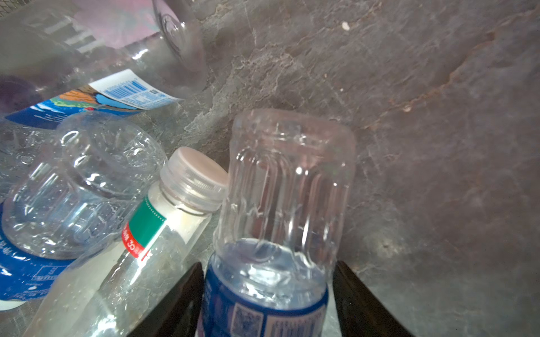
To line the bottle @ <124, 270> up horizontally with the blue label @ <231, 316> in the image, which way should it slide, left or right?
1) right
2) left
1
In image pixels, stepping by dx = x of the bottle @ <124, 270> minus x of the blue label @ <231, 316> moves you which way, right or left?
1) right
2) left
2
